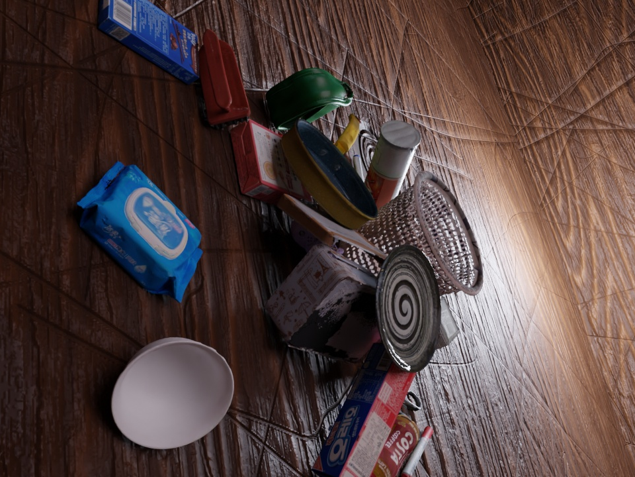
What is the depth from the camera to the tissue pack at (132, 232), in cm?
68.7
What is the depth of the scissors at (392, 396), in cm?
102.9
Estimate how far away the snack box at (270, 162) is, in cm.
95.9
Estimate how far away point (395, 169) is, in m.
1.073
